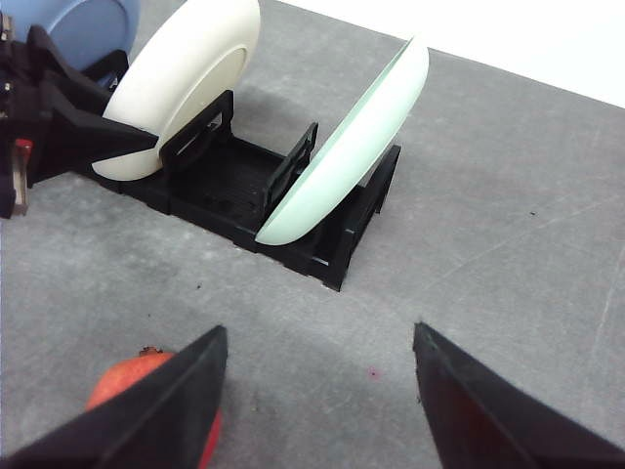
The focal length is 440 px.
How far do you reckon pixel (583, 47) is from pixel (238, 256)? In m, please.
around 0.558 meters

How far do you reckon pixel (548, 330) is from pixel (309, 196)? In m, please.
around 0.253 meters

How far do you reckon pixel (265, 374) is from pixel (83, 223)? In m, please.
around 0.215 meters

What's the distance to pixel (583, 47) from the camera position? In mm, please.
around 609 millimeters

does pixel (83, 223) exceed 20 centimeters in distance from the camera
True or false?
true

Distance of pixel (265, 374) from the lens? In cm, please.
around 32.8 centimeters

